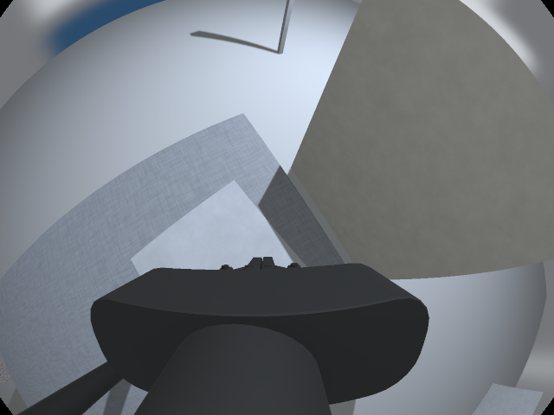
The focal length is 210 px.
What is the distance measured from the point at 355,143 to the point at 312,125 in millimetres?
228

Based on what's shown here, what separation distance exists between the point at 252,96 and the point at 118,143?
1003 millimetres

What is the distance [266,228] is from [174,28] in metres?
2.733

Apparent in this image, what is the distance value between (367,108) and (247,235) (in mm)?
488

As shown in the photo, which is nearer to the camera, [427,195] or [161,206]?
[161,206]

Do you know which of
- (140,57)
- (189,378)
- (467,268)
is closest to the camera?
(189,378)

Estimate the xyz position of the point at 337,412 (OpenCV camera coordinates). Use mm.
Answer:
(357, 1220, 773)

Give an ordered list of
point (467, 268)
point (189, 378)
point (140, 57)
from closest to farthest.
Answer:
point (189, 378) < point (467, 268) < point (140, 57)

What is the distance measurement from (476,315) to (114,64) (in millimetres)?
4246

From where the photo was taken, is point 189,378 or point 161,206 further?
point 161,206

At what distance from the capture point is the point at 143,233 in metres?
0.397

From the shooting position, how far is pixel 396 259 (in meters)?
0.730

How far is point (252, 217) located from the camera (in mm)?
444

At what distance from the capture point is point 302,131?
1290mm

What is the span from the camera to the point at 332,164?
829mm

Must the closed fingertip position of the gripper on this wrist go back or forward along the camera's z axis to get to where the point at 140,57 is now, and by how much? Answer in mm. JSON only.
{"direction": "forward", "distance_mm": 1234}

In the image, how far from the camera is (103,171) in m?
1.017

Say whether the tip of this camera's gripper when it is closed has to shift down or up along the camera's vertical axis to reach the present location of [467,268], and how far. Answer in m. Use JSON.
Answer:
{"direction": "down", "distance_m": 0.135}

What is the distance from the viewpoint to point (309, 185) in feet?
3.620

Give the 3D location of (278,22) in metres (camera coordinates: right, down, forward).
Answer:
(0.016, -2.216, 1.817)

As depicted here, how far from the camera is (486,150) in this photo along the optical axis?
0.269m

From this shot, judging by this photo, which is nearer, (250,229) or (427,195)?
(250,229)

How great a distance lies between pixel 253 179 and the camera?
471 mm

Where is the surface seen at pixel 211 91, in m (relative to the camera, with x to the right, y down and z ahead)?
(-0.476, -0.847, 1.309)

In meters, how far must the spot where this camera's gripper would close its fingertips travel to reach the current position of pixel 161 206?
0.370

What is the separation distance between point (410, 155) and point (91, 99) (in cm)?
231.0

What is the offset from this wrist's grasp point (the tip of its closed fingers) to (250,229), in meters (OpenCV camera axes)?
(-0.045, 0.001, 0.283)
